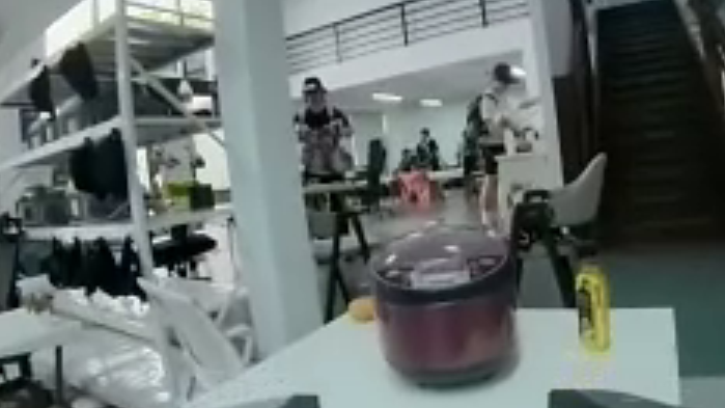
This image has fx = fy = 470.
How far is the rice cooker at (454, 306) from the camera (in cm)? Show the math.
True size ≈ 21.9 cm
Edge pixels: (374, 306), (514, 306)
Size in pixels = 514 − 374 = 140 px
Distance from the camera = focal length × true size / size in pixels = 470 × 21.9 / 140 = 73.5 cm
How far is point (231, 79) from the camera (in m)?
1.93
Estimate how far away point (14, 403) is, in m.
1.61
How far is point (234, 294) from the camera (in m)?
2.02
